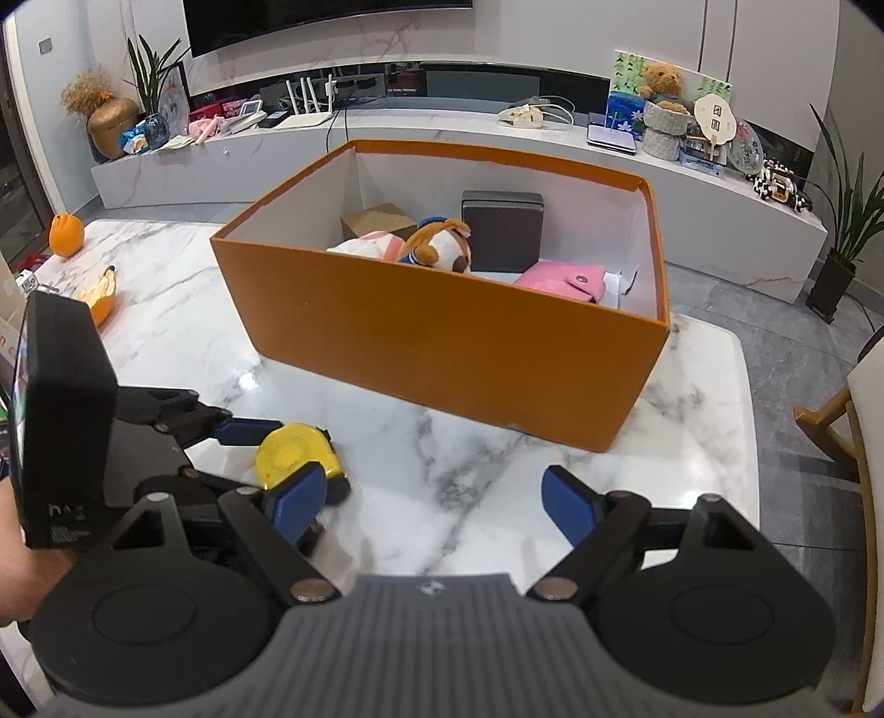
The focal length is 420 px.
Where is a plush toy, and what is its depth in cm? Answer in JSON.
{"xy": [440, 245], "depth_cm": 29.1}
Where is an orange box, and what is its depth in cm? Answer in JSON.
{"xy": [559, 370], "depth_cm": 22.6}
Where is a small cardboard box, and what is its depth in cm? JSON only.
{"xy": [385, 217], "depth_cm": 39.0}
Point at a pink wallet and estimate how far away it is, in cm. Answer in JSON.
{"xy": [581, 283], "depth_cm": 31.2}
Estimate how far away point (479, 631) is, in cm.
4.7
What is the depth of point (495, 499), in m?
0.250
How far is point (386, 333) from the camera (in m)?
0.256
